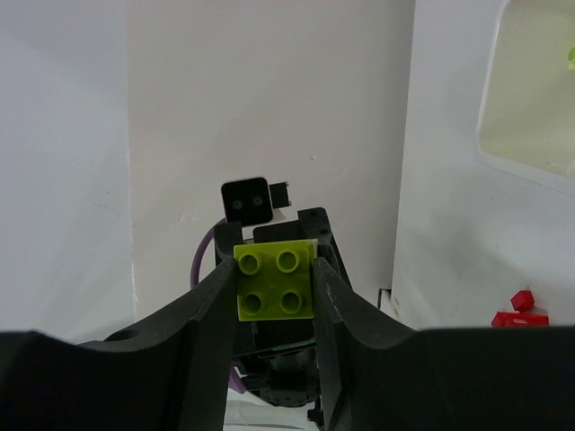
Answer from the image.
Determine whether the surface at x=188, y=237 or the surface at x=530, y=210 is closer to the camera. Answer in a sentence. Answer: Comparing the surface at x=188, y=237 with the surface at x=530, y=210, the nearer to the camera is the surface at x=530, y=210.
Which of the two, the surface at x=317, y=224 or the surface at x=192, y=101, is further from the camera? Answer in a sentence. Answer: In this photo, of the surface at x=317, y=224 and the surface at x=192, y=101, the more distant one is the surface at x=192, y=101.
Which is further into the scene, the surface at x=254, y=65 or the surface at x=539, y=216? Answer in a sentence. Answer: In terms of distance to the camera, between the surface at x=254, y=65 and the surface at x=539, y=216 the larger belongs to the surface at x=254, y=65.
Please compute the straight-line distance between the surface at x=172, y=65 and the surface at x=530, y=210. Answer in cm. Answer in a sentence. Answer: The surface at x=530, y=210 lies at a distance from the surface at x=172, y=65 of about 66.0 cm.
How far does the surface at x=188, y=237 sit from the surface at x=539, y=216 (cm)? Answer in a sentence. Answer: The distance of the surface at x=539, y=216 from the surface at x=188, y=237 is about 64.0 cm.
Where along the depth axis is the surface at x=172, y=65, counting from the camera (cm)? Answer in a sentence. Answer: The surface at x=172, y=65 has a depth from the camera of 69.3 cm.
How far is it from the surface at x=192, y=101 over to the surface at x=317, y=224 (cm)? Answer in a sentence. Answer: The distance of the surface at x=192, y=101 from the surface at x=317, y=224 is about 54.1 cm.
